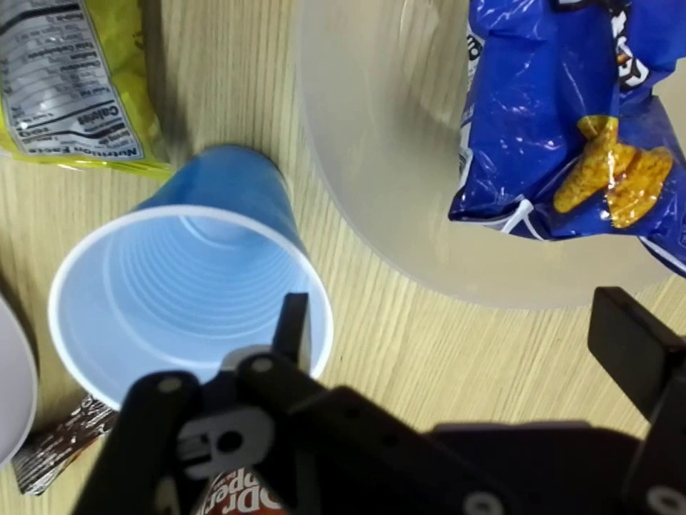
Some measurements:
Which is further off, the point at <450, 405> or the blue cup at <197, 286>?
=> The point at <450, 405>
